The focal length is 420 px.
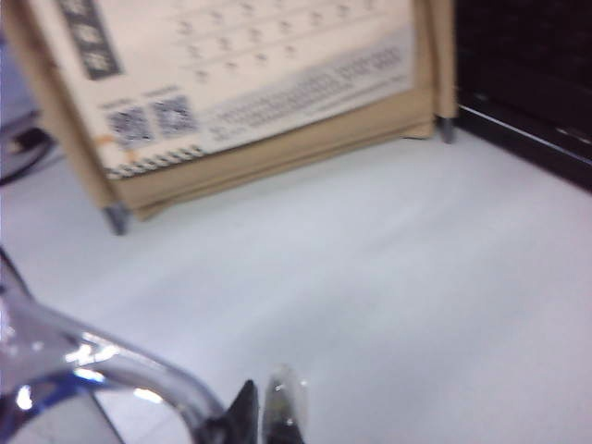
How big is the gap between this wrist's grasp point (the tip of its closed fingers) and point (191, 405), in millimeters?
75

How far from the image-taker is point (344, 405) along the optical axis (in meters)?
0.154

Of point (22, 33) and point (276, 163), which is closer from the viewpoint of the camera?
point (22, 33)

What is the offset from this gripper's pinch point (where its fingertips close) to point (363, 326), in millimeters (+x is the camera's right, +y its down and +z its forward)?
(35, 6, 77)

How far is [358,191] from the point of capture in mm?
221

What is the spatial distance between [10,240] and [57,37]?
12.3 cm

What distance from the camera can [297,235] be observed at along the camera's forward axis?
209 millimetres

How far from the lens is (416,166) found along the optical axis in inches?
8.89

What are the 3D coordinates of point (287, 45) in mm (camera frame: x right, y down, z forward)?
(-7, -82, 197)

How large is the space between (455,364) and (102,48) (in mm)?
198

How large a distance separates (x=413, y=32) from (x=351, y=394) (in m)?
0.166

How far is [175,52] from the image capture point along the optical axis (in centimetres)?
19.2

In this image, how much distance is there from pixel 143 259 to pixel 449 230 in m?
0.151

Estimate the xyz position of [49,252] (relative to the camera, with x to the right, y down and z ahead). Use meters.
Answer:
(-0.136, 0.018, 0.229)

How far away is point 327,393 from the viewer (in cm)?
15.8

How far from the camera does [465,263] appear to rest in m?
0.184

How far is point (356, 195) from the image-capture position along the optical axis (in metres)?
0.220

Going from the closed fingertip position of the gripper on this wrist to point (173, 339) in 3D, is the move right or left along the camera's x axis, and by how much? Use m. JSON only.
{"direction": "left", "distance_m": 0.046}

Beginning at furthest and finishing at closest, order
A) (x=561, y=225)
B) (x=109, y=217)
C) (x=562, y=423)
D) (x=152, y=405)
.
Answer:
(x=109, y=217), (x=561, y=225), (x=152, y=405), (x=562, y=423)

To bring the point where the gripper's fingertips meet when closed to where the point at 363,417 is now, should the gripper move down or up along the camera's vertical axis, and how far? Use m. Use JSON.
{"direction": "down", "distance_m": 0.033}

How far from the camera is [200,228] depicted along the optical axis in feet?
0.732

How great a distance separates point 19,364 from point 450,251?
0.178 metres

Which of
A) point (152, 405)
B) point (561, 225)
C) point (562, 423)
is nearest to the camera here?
point (562, 423)

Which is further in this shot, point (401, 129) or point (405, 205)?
point (401, 129)

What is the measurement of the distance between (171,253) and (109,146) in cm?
6.0

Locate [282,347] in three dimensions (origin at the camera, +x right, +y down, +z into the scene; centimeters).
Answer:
(-0.8, 5.2, 17.2)

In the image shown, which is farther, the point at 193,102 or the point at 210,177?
the point at 210,177
